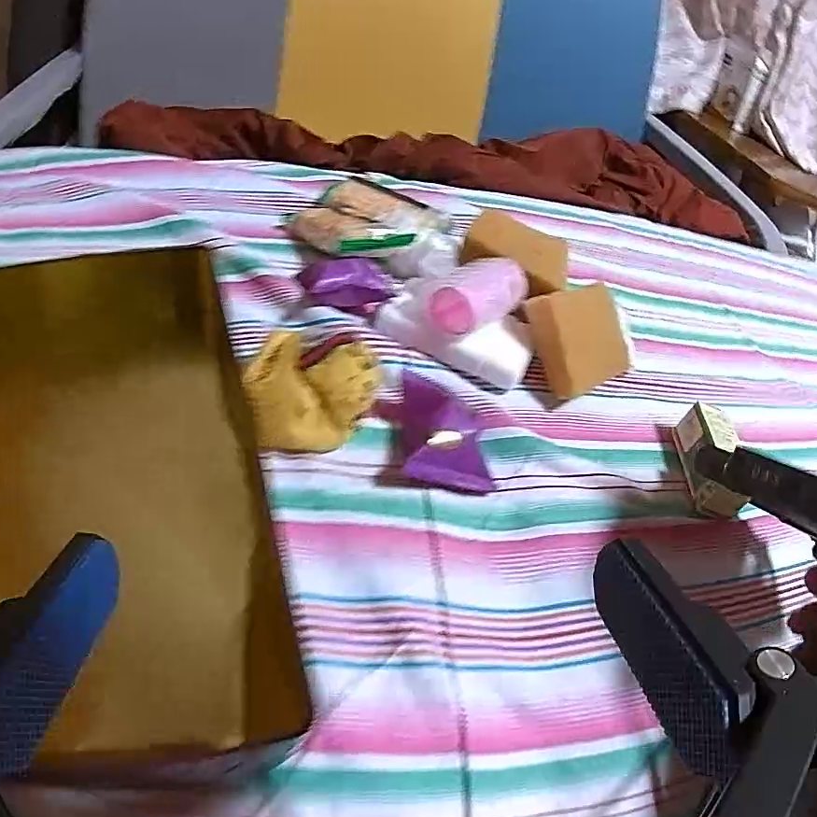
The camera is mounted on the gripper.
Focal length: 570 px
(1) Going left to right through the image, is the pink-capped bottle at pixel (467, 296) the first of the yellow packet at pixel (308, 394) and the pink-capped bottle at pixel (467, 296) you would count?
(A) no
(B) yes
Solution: A
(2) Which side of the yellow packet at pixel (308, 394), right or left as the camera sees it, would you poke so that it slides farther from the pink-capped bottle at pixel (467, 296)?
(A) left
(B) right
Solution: B
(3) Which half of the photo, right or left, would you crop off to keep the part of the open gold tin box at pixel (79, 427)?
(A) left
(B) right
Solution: B
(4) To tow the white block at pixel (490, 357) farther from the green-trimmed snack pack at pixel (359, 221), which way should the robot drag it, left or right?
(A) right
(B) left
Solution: A
